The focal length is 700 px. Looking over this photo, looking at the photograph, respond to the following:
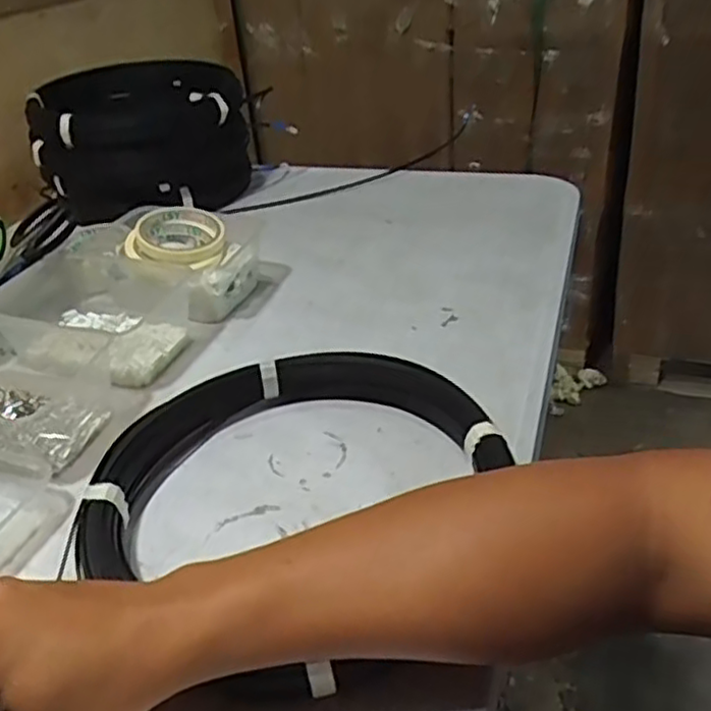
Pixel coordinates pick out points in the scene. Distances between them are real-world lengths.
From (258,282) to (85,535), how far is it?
1.259ft

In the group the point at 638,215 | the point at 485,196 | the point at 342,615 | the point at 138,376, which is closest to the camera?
the point at 342,615

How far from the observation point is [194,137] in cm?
103.1

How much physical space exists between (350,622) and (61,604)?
13.1cm

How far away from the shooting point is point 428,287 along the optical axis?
2.415ft

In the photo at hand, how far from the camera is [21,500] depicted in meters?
0.518

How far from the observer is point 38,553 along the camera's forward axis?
0.480 m

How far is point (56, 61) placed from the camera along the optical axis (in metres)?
1.136

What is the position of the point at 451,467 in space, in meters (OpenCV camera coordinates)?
(0.070, 0.082, 0.511)

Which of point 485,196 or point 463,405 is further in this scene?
point 485,196

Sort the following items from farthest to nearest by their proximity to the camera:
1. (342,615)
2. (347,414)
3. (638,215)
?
(638,215) → (347,414) → (342,615)

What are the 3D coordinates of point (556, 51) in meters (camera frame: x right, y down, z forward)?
(0.419, -0.634, 1.456)

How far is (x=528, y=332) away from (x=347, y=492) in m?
0.248

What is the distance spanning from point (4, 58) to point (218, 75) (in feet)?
1.155

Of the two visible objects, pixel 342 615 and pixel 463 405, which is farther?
pixel 463 405

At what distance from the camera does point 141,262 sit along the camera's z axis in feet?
2.296

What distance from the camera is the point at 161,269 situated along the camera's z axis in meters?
0.692

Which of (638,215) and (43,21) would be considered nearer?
(43,21)

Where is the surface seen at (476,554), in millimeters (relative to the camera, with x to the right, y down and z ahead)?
(56, 93, 326)

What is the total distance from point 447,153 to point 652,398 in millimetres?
824

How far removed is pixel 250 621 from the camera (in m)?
0.317

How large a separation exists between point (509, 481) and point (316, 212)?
0.622 m

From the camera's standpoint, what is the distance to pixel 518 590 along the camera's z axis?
1.053 ft
